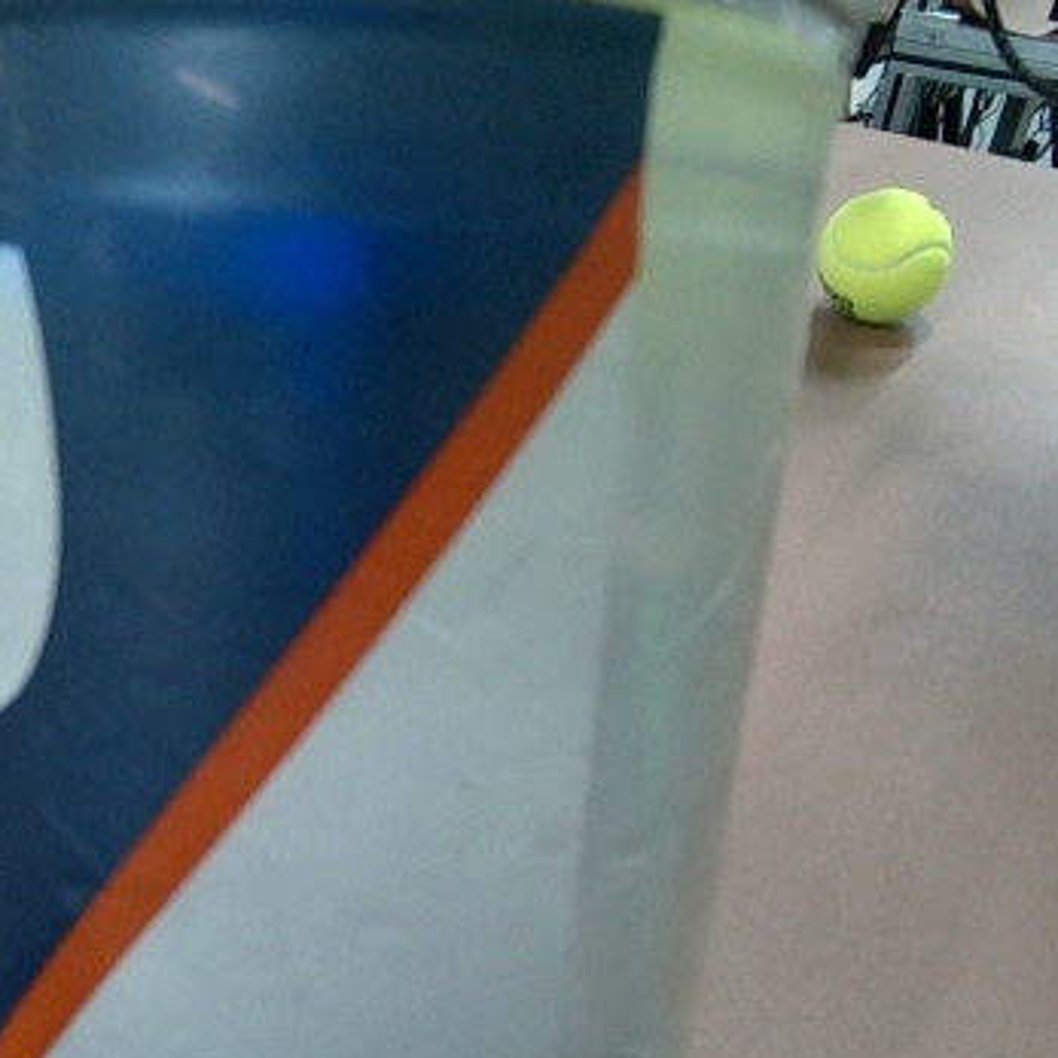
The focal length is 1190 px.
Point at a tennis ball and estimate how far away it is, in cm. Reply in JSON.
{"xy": [885, 245], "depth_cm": 59.8}
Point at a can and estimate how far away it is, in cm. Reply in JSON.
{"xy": [336, 285], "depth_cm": 6.7}
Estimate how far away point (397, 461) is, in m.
0.071
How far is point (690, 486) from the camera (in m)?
0.078
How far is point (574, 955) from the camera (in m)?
0.085
